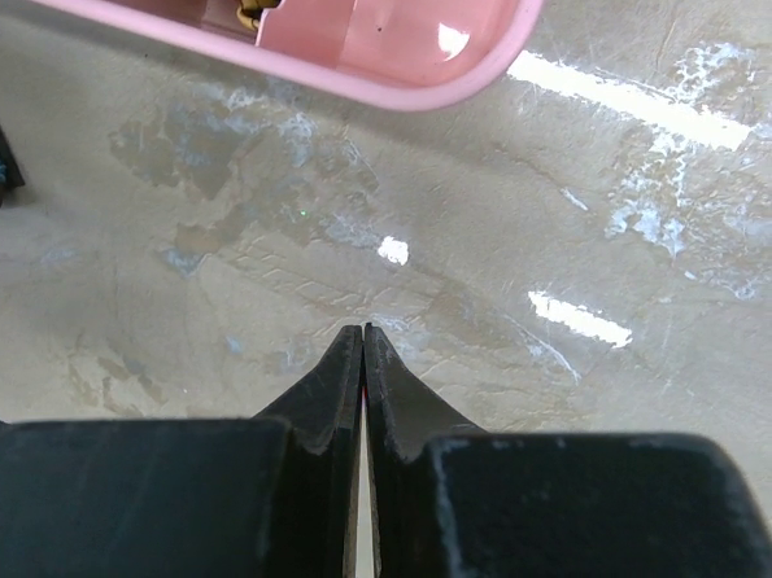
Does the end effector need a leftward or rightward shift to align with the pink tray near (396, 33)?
right
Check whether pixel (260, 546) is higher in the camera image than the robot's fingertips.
no
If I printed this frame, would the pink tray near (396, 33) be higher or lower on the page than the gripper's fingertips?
higher
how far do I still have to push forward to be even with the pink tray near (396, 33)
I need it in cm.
11.0
